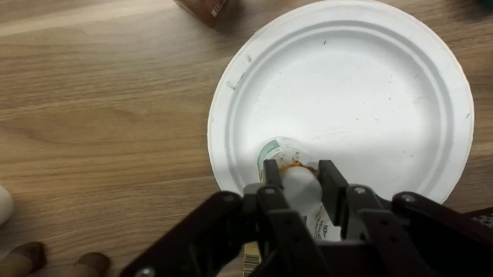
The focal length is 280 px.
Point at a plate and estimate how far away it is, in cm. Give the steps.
Location: (358, 88)
Endpoints: (214, 93), (473, 104)
Apparent size = sqrt((473 - 214)**2 + (104 - 93)**2) = 259 px
Actual size ~ 20.8 cm
Depth = focal length * actual size / apparent size = 280 * 20.8 / 259 = 22.5 cm
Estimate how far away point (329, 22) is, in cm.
22.0
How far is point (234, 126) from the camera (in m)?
0.247
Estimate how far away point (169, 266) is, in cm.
8.3
